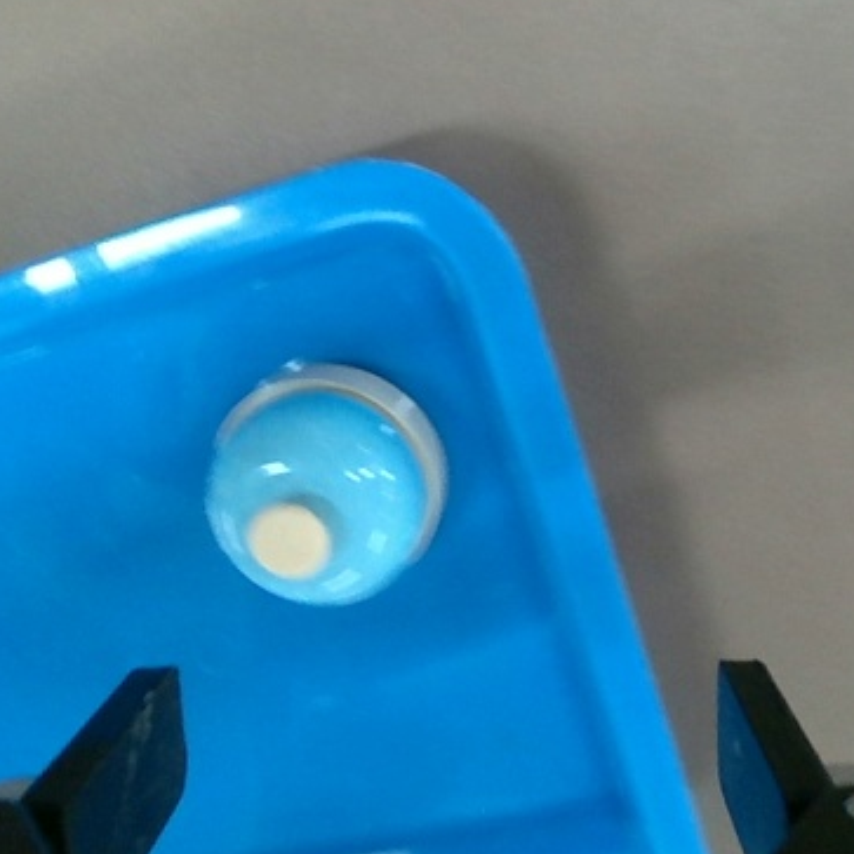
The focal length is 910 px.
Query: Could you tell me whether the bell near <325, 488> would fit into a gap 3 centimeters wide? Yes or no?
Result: no
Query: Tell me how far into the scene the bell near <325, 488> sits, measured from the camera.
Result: 22 centimeters
